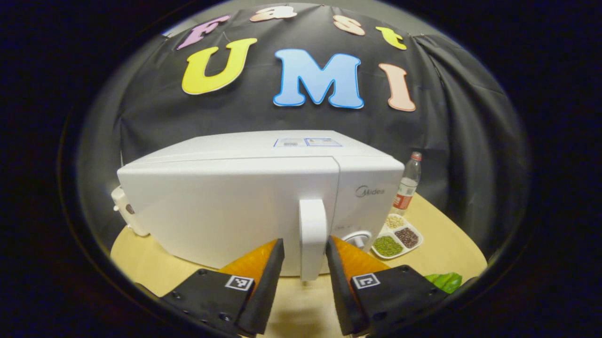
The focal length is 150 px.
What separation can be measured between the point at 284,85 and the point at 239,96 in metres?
0.174

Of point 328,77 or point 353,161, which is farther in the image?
point 328,77

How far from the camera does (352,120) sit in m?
0.537

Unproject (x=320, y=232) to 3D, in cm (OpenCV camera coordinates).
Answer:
(1.6, 5.5, 11.2)

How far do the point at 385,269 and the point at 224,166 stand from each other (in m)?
0.153

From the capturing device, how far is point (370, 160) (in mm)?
136

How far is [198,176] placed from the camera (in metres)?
0.116

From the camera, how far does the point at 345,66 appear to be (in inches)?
17.99

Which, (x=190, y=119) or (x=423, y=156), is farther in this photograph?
(x=423, y=156)

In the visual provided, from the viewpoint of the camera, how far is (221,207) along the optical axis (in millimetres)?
131

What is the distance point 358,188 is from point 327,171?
38 mm

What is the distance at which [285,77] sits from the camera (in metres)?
0.460

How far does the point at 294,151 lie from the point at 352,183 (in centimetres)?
7.1

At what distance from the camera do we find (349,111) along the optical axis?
1.718 ft

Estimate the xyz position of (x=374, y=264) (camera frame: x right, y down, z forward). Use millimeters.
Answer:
(53, 76, 81)

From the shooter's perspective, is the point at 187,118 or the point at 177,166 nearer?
the point at 177,166

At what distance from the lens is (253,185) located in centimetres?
12.2

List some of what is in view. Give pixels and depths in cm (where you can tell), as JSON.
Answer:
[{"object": "plastic bottle", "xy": [407, 183], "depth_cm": 34.0}, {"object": "white toaster", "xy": [126, 211]}, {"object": "white microwave oven", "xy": [225, 206], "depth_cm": 13.1}, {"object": "control knob", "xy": [360, 237], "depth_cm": 15.7}, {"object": "white divided dish", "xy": [397, 234], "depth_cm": 30.1}]
